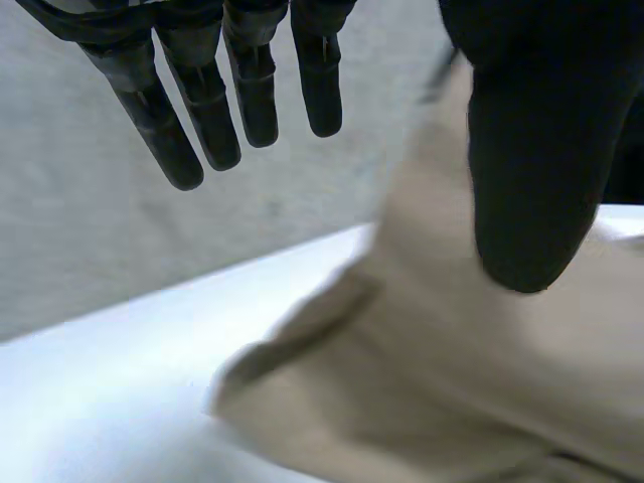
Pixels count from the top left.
From where the picture was taken, the spot at <198, 194> is about 57.0 cm away.
The depth offset of the spot at <383, 134> relative to the spot at <218, 362> is 43.3 cm.
The nearer to the camera, of the spot at <397, 18> and the spot at <98, 193>, is the spot at <98, 193>.
Along the camera's viewing axis, the spot at <78, 111> is 46.7 cm out.
